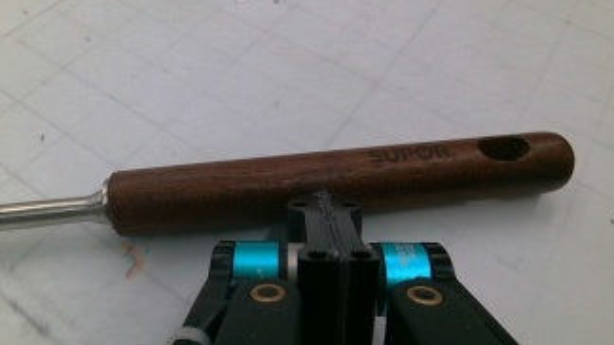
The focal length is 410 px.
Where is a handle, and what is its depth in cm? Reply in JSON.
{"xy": [226, 194], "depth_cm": 9.7}
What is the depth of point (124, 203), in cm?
10.8
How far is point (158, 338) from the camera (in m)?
0.102
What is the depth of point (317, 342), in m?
0.075
